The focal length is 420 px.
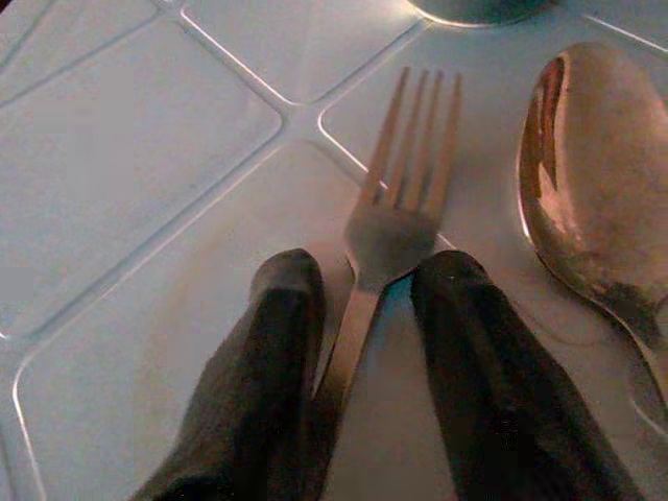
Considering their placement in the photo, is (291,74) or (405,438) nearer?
(405,438)

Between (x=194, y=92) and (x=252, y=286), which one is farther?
(x=194, y=92)

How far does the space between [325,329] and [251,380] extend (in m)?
0.038

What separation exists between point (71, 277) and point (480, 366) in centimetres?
10.6

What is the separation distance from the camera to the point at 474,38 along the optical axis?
0.459 feet

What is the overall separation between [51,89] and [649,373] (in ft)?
0.656

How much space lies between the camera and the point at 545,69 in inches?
4.60

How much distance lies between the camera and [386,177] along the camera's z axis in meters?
0.121

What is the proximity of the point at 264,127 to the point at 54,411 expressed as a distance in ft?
0.306

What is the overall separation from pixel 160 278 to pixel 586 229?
0.341 ft

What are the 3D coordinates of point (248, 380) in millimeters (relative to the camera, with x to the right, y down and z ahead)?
(-13, 20, 61)

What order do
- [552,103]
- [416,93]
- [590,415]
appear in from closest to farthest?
[590,415] → [552,103] → [416,93]

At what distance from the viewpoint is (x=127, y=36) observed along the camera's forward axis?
16.5cm

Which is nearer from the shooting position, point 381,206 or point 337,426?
point 337,426

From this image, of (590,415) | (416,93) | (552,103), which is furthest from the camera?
(416,93)

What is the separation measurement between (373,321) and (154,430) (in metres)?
0.054

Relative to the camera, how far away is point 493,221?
0.104m

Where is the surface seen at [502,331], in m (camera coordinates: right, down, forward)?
(0.027, 0.014, 0.069)

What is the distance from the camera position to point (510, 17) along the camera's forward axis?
142 mm

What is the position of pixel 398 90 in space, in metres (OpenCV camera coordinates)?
(0.019, -0.048, 0.132)

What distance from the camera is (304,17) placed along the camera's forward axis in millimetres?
158

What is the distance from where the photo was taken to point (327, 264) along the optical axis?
0.112 metres

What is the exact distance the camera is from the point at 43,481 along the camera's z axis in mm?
89
